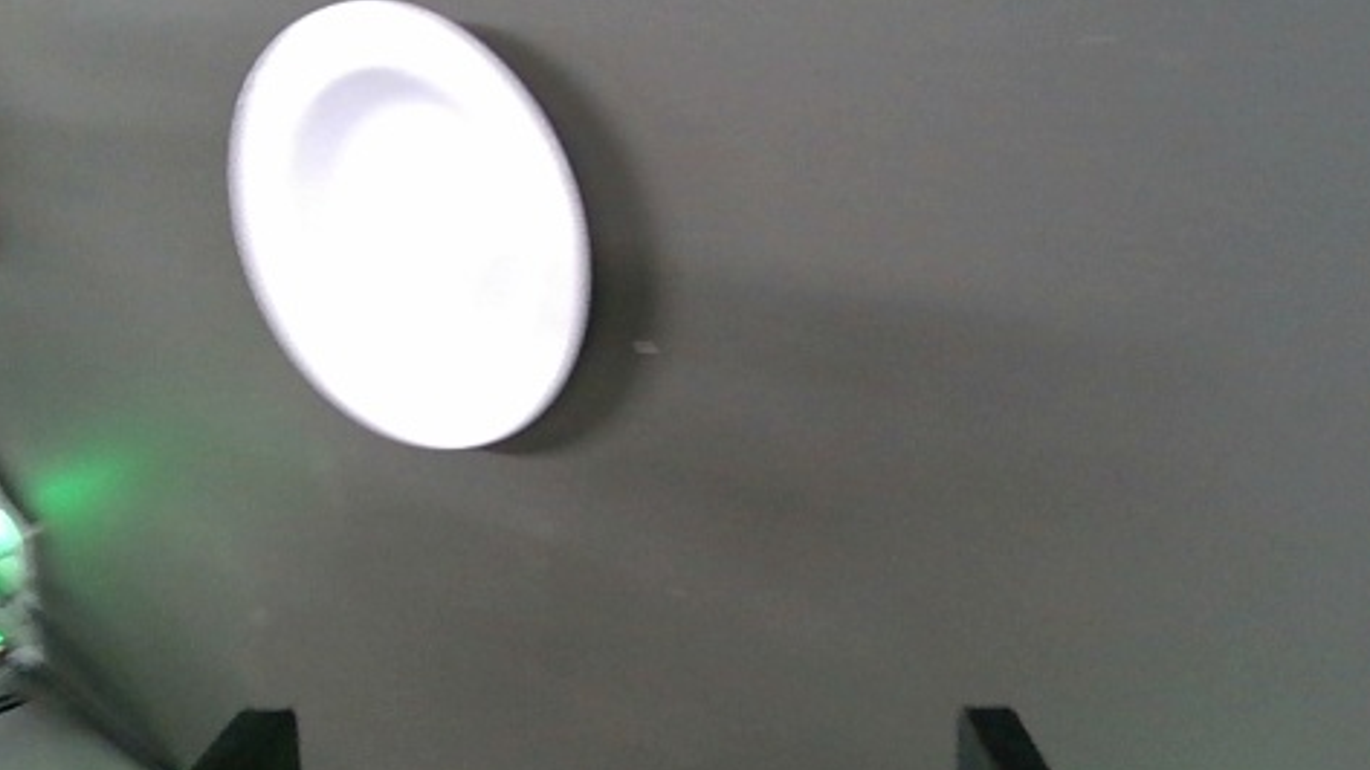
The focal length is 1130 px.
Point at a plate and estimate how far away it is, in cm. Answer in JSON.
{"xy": [412, 230], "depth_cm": 56.3}
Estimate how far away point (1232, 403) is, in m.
0.404
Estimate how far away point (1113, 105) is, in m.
0.393
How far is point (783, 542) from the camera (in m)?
0.522
